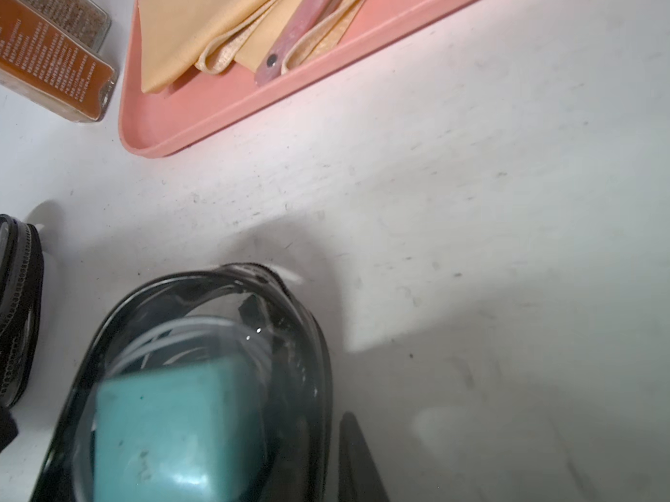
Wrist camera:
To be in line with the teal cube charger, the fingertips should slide 3.8 cm to the left.
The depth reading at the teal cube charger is 8.4 cm.
